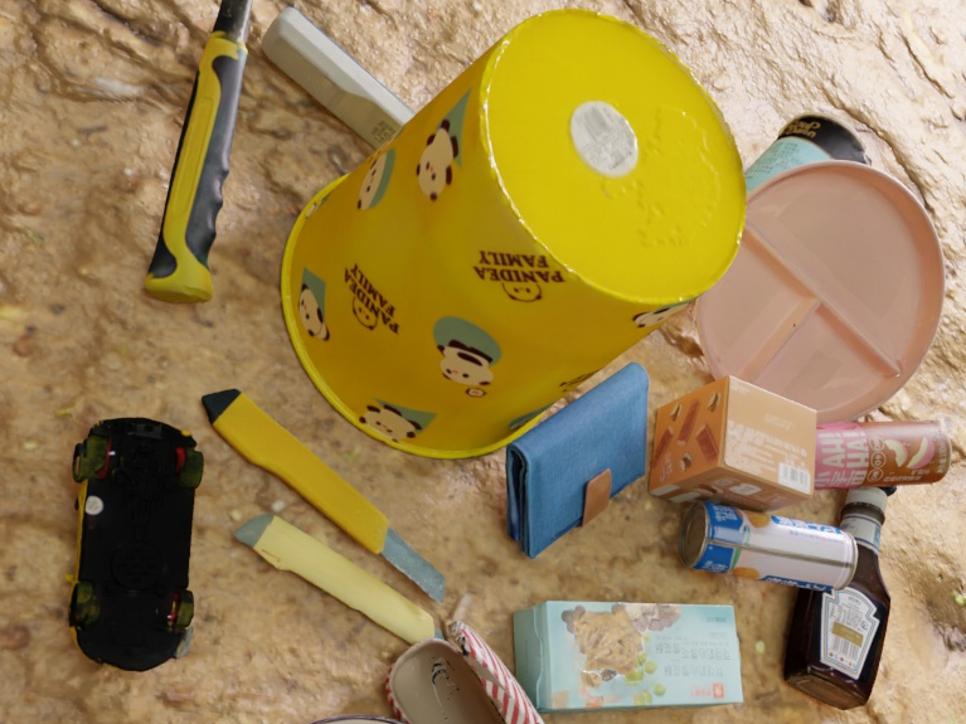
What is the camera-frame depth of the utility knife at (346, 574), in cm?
76.0
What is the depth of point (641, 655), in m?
0.82
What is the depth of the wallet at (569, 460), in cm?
84.3
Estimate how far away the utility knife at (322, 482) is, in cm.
76.6
